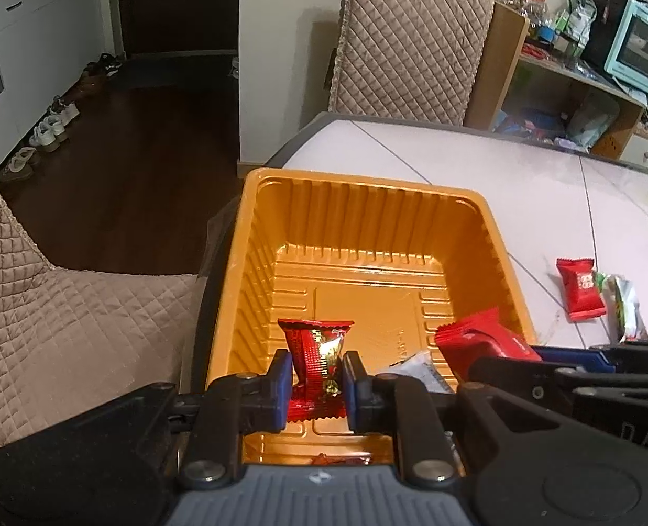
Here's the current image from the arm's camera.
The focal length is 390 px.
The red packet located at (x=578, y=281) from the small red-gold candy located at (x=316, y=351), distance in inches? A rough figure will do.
13 inches.
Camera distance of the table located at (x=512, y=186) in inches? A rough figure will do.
19 inches.
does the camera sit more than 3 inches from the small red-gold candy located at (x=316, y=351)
Yes.
